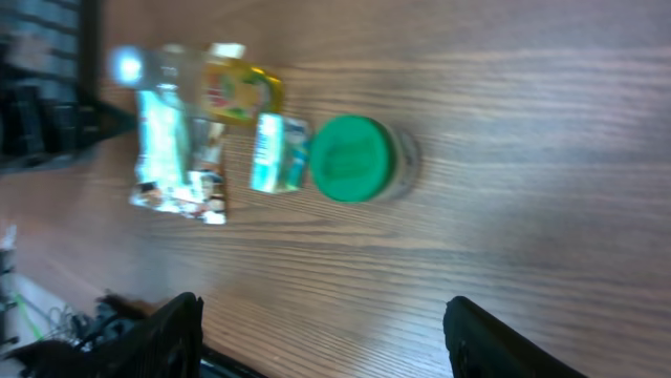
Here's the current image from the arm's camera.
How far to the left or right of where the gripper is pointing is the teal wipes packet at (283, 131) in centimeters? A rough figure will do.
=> Left: 5 cm.
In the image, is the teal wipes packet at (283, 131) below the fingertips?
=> No.
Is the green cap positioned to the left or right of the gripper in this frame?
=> Right.
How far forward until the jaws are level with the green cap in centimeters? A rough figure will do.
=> About 16 cm.
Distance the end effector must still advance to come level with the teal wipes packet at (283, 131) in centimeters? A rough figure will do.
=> About 25 cm.
